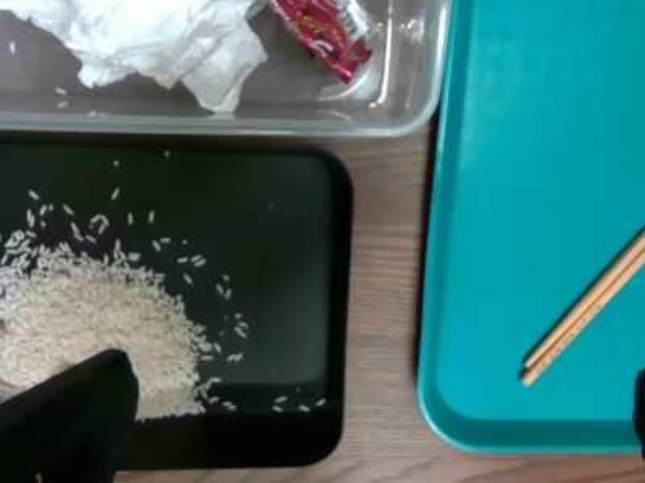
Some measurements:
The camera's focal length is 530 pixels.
sensor-to-black tray near 252,202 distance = 31.2 centimeters.
TCP to the teal tray near 642,10 along tool axis = 26.4 centimeters.
the black tray near 252,202 horizontal offset from tool tip = Left 8.1 centimeters.
